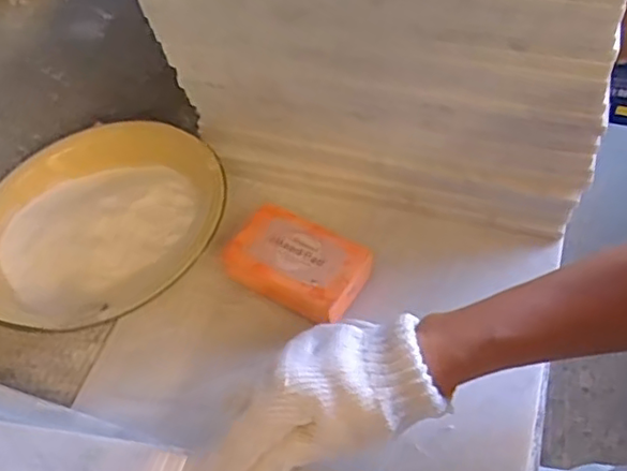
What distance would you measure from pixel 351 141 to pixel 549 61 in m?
0.163

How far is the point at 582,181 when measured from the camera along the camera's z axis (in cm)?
46.5

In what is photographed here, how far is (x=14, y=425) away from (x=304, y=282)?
20.0 cm

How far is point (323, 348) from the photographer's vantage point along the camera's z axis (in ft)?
1.215

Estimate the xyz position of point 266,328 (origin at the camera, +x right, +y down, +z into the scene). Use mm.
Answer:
(-32, 66, 474)

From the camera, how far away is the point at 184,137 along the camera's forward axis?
54.7 centimetres

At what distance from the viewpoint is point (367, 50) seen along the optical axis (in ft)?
1.442

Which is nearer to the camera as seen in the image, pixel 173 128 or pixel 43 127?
pixel 173 128

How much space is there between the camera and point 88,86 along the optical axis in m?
0.685

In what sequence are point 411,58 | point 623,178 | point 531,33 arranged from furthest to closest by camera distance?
point 623,178, point 411,58, point 531,33

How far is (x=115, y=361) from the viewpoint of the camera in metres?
0.490

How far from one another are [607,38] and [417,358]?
0.216m

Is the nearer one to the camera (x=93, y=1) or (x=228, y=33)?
(x=228, y=33)

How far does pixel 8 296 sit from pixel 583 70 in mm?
423

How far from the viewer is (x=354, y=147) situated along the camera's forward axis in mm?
512

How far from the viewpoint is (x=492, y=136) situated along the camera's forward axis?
459 mm

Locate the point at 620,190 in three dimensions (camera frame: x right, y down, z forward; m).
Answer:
(0.736, -0.110, 1.524)

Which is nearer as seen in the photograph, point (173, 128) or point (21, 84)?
point (173, 128)

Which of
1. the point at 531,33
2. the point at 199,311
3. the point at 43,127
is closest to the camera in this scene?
the point at 531,33

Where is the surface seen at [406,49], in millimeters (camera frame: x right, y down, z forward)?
(61, -119, 429)

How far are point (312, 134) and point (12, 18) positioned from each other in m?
0.418

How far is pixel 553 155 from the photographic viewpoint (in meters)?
0.457

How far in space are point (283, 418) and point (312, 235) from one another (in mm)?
157
